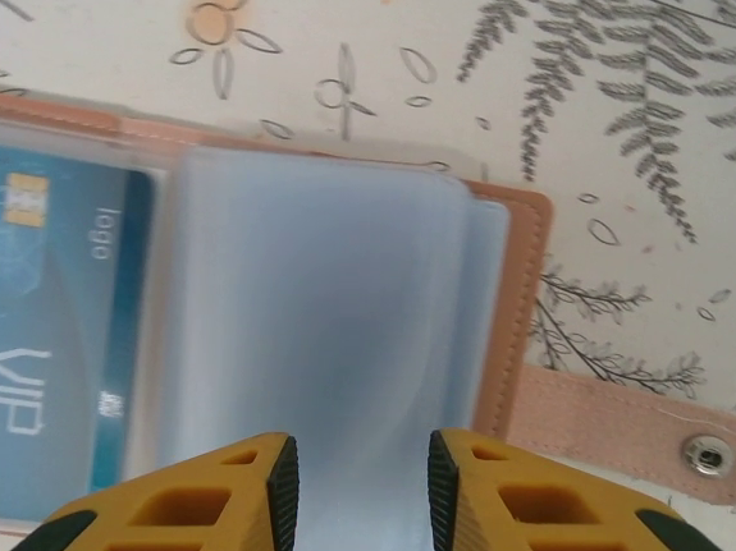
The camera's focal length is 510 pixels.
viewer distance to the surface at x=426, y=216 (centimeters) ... 11.1
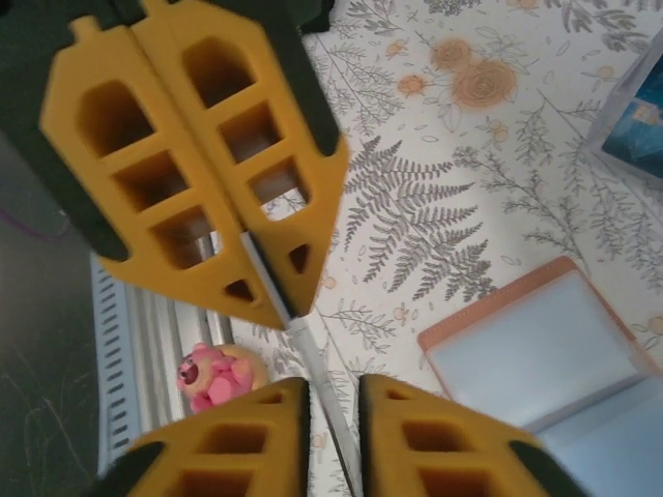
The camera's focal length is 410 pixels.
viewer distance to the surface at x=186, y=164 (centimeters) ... 7.1
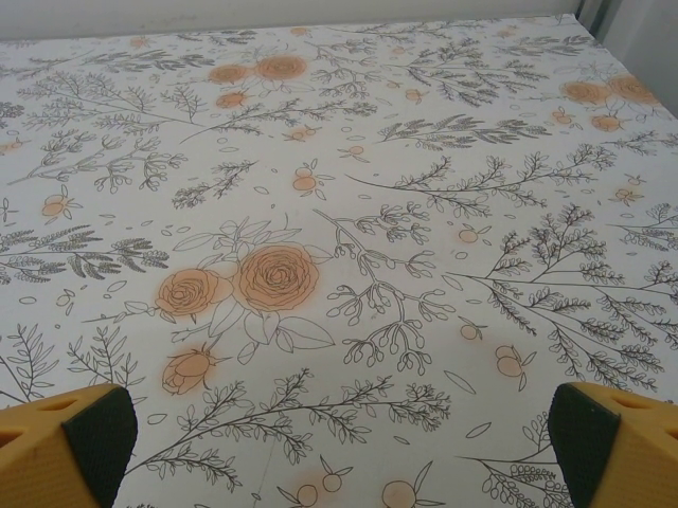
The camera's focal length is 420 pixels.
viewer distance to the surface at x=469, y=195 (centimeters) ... 23.1
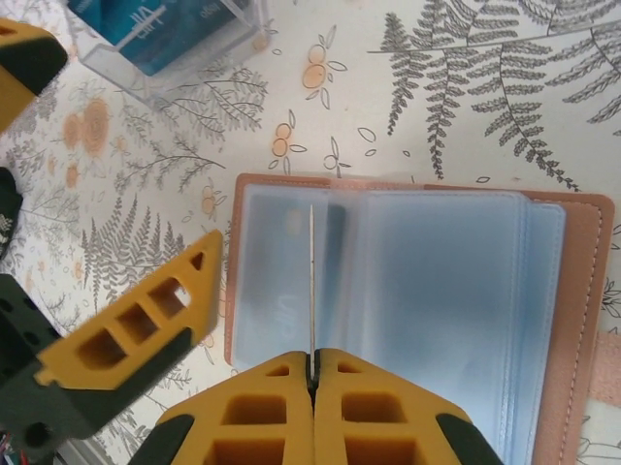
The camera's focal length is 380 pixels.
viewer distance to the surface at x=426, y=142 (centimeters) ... 14.7
